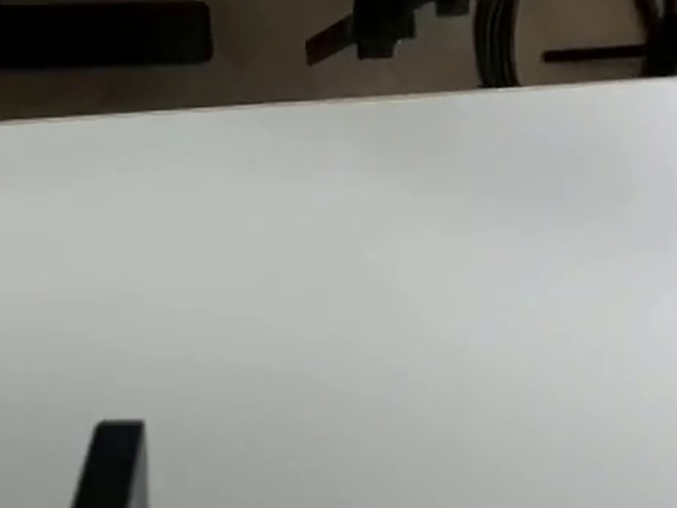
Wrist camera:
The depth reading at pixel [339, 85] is 142.7 centimetres.
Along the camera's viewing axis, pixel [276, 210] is 63.2 centimetres out.
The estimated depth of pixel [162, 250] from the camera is 61.1 centimetres.
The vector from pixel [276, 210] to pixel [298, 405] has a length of 11.7 centimetres.
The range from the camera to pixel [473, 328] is 67.4 centimetres.
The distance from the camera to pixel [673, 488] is 72.4 centimetres.
